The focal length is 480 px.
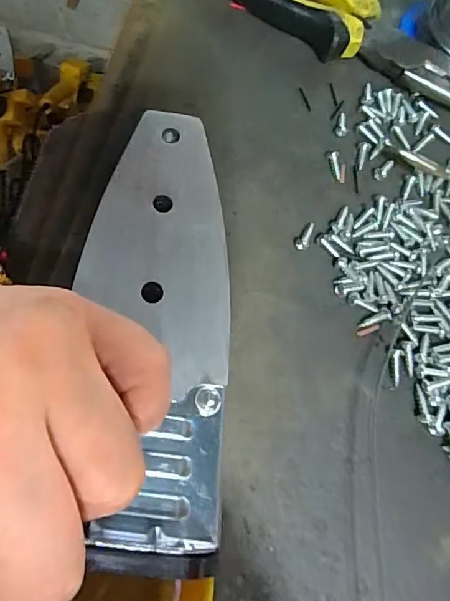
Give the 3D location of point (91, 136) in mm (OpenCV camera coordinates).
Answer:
(-65, -80, 218)

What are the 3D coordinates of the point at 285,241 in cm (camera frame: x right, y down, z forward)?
(2.6, -2.9, 22.3)

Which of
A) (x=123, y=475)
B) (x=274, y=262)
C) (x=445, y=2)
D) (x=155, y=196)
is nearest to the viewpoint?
(x=123, y=475)

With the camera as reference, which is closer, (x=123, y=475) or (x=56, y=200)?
(x=123, y=475)

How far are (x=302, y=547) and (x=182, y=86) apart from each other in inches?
7.89

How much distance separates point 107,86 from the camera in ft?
0.744

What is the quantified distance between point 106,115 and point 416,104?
16.1cm

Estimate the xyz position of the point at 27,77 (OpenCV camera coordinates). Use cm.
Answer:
(-43.5, -48.8, 94.2)

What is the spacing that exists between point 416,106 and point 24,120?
82.5cm

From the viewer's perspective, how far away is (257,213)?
224 millimetres

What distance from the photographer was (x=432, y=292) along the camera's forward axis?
228 mm

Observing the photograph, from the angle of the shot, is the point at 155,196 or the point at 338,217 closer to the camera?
the point at 155,196

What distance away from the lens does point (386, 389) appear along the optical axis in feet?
0.714

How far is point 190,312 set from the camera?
0.607ft

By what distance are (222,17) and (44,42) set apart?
39.12 inches

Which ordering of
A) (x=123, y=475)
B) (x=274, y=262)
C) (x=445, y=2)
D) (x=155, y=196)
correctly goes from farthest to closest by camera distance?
(x=445, y=2) > (x=274, y=262) > (x=155, y=196) > (x=123, y=475)

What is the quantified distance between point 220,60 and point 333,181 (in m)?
0.088

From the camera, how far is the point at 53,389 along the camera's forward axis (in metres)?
0.131

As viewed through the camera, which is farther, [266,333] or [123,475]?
[266,333]

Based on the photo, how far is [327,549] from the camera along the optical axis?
20.4 cm

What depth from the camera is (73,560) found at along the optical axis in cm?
12.3

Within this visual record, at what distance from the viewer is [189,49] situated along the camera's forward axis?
9.24 inches

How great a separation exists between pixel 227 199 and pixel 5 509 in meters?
0.150
